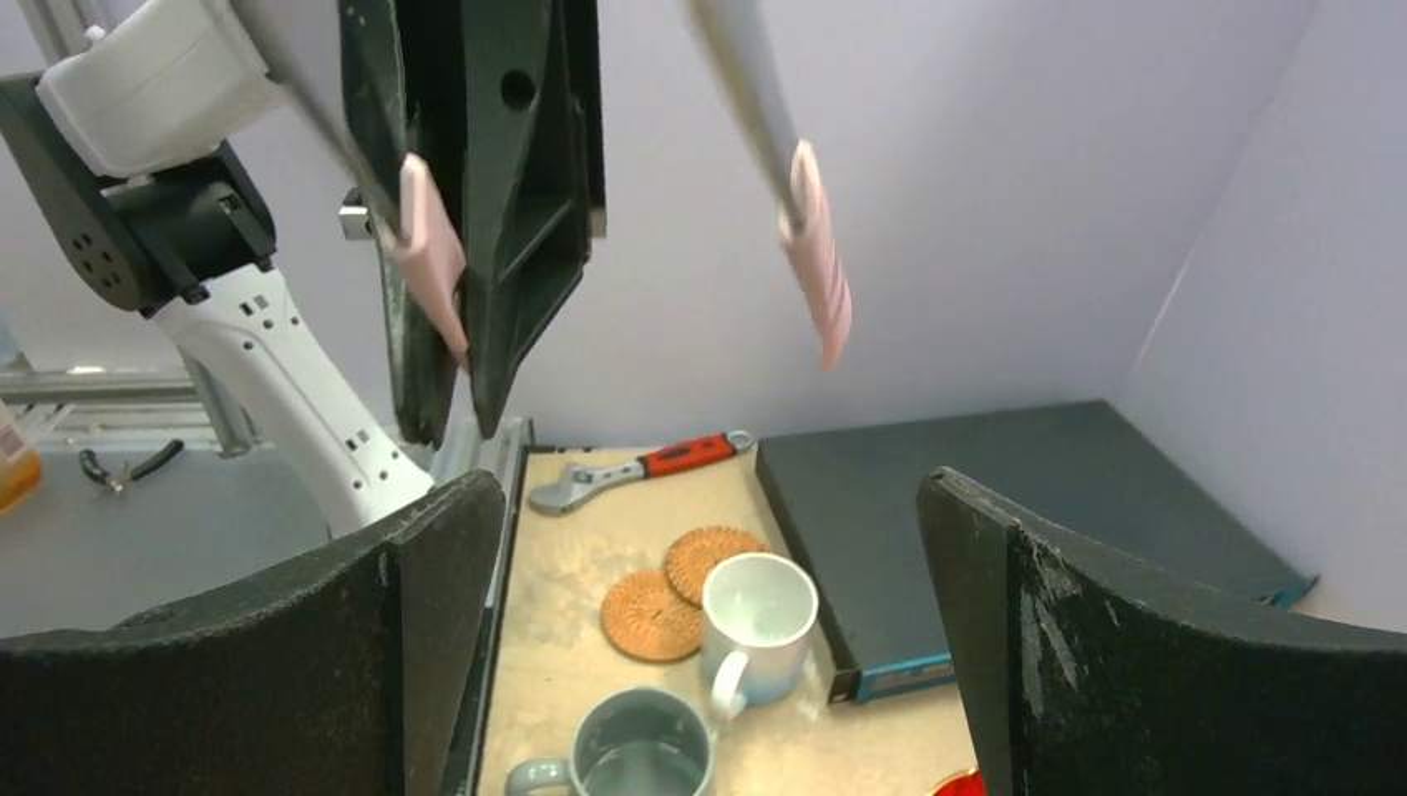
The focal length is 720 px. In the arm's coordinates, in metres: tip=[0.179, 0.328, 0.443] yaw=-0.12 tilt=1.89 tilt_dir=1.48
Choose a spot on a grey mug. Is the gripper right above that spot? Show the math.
Grey mug: pixel (642, 745)
Spot straight below the gripper: below the picture
Offset right in the picture ≈ -0.025 m
Offset up in the picture ≈ 0.191 m
Picture right, in the arm's axes = (cos(yaw), sin(yaw)) = (cos(-0.12), sin(-0.12)) = (0.993, -0.120)
Picture up, in the arm's axes = (-sin(yaw), cos(yaw)) = (0.120, 0.993)
Move = offset right × picture right + offset up × picture up = -0.025 × (0.993, -0.120) + 0.191 × (0.120, 0.993) = (-0.002, 0.193) m
New position = tip + move = (0.179, 0.328) + (-0.002, 0.193) = (0.177, 0.521) m
Distance to move = √((-0.002)² + 0.193²) = 0.193 m
Lined up (within 0.02 m)? 0.193 ≥ 0.02, so no
